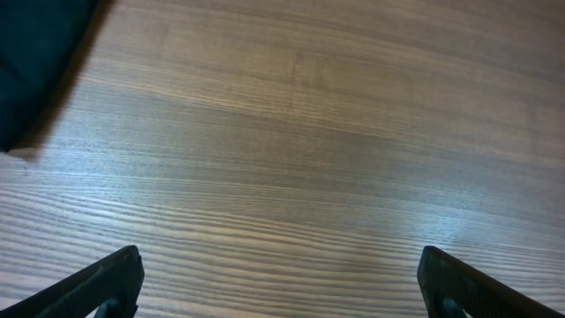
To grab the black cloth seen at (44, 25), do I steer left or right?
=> Relative to the gripper, the black cloth seen at (44, 25) is on the left.
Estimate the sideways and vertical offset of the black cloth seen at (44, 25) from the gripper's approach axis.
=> To line the gripper up with the black cloth seen at (44, 25) in its own frame, it should move 241 millimeters left and 68 millimeters up.
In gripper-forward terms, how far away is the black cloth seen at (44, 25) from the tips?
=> Moving straight along its axis, the tool tip reaches the level of the black cloth seen at (44, 25) after 246 millimeters.
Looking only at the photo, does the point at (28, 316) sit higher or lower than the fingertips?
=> The point at (28, 316) is lower in the photo.
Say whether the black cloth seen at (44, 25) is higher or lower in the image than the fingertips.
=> The black cloth seen at (44, 25) is higher in the image.
